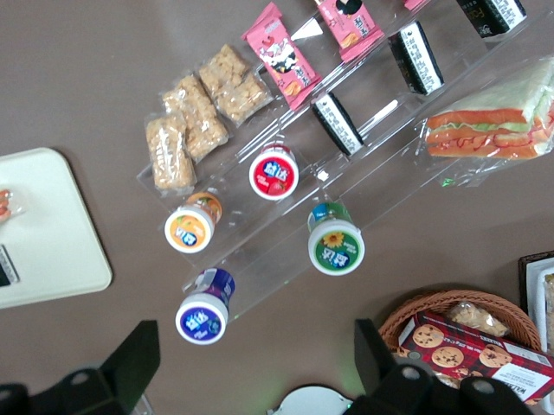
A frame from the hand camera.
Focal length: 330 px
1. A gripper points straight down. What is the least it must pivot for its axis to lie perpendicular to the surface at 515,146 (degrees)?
63
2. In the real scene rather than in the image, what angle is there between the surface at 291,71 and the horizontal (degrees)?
4
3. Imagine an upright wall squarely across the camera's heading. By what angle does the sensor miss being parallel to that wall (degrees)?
72
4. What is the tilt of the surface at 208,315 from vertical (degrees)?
86
